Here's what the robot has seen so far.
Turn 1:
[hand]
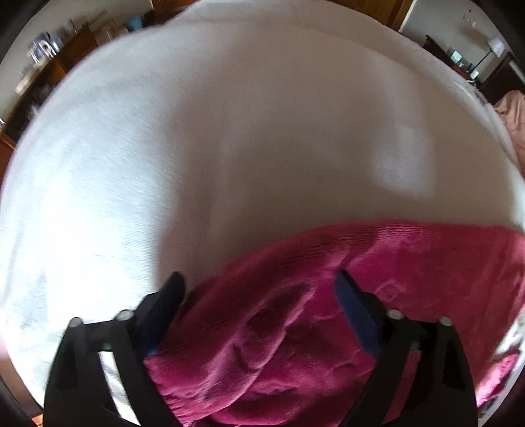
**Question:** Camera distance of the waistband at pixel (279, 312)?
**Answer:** ~10.1 centimetres

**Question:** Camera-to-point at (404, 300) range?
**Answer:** ~11.5 centimetres

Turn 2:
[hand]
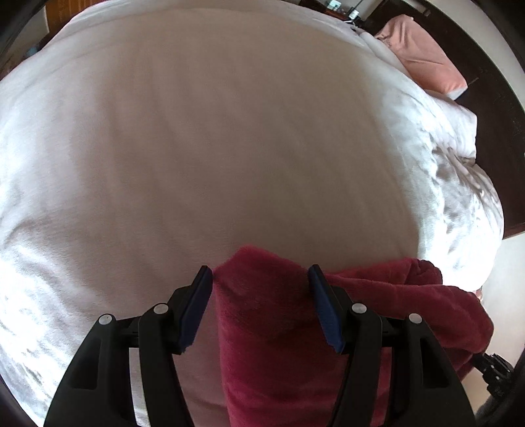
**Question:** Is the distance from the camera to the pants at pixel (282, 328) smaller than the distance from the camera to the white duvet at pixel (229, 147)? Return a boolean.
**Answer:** true

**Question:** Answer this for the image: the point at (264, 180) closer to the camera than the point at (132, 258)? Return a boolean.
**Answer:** false

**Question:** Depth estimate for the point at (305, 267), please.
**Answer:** ~17.9 centimetres

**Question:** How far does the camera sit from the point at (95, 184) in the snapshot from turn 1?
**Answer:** ~11.8 centimetres

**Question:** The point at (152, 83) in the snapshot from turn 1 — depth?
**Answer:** ~12.6 centimetres

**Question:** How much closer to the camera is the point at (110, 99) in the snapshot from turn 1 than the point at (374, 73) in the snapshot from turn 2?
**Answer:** 16.7 centimetres

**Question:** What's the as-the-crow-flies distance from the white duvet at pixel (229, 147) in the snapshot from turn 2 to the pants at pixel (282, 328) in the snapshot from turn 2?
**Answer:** ~15.7 centimetres

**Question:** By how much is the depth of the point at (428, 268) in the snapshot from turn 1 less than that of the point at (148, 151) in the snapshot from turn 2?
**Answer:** 3.8 centimetres

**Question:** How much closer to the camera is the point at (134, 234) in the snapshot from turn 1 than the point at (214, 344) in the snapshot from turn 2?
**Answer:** 2.5 centimetres

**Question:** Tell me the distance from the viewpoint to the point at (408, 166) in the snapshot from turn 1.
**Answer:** ~13.1 centimetres

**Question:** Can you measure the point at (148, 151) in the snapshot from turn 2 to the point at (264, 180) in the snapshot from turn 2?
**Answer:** ~11.0 centimetres

